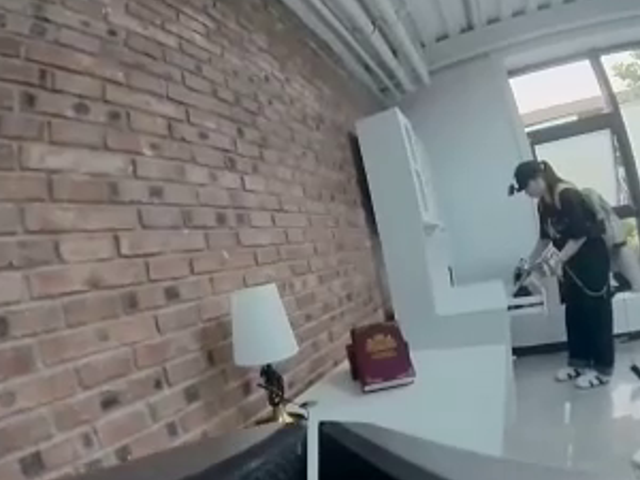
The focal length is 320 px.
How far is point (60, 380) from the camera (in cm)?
45.6
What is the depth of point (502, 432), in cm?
55.4
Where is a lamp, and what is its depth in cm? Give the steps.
Position in the image: (263, 336)
Opposite edges: (233, 356), (295, 352)
Size in the image = √((295 − 233)² + (356 − 352)²) = 62 px
True size ≈ 14.2 cm
Depth = focal length × true size ÷ size in the image = 320 × 14.2 ÷ 62 = 73.3 cm
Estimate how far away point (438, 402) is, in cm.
75.6
